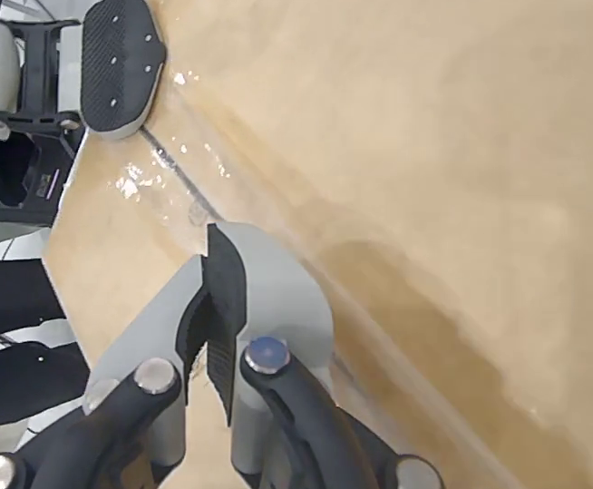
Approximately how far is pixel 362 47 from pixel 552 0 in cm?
4.6

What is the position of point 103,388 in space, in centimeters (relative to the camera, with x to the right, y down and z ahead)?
(-3.5, 2.7, 7.6)

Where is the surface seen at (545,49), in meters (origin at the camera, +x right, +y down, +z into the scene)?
(0.056, -0.043, 0.103)

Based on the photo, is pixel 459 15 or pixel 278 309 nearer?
pixel 278 309

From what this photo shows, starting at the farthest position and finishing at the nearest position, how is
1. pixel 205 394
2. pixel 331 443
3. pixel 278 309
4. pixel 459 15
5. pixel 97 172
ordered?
pixel 97 172 → pixel 205 394 → pixel 459 15 → pixel 278 309 → pixel 331 443

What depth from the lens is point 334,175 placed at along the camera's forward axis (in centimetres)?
13.3

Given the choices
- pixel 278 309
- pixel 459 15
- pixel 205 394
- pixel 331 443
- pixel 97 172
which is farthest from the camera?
pixel 97 172

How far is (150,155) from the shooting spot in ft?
0.60

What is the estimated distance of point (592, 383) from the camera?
0.329 ft

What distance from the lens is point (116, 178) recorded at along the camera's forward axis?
197mm

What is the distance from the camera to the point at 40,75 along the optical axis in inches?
7.47

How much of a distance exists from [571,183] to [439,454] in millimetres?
72

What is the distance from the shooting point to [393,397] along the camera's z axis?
0.12 m

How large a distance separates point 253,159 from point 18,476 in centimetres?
11.3

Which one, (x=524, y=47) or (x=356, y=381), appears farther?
(x=356, y=381)

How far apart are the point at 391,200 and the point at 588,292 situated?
4.8 centimetres

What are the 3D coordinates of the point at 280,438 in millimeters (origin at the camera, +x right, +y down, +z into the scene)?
(-3, 34, 75)

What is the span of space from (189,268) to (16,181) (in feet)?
4.39

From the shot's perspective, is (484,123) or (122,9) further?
(122,9)

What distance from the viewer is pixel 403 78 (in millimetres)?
121

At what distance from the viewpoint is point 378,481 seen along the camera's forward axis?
0.07m

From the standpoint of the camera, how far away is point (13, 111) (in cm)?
19.0

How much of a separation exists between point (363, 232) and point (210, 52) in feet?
0.30
